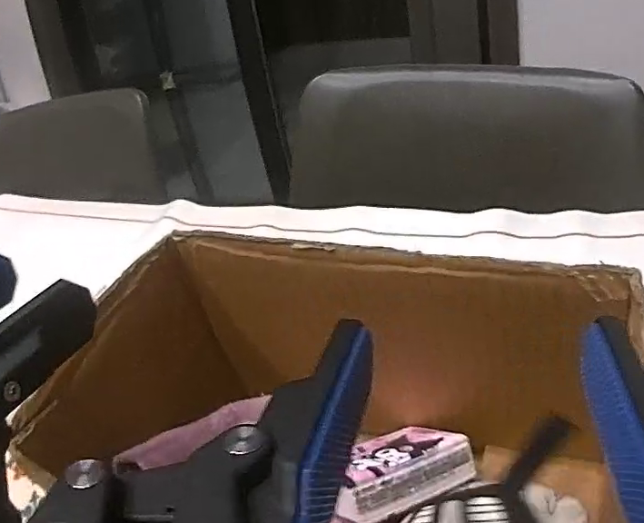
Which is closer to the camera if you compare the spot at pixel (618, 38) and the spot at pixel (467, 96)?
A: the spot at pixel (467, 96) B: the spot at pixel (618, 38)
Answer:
A
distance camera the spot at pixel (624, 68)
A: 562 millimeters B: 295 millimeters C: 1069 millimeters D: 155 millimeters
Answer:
C
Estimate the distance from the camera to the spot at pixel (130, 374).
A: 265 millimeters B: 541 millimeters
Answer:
A
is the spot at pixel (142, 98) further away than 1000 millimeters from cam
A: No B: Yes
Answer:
A
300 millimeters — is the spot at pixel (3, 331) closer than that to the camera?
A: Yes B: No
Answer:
A
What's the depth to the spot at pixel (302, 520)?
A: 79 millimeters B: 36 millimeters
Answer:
A
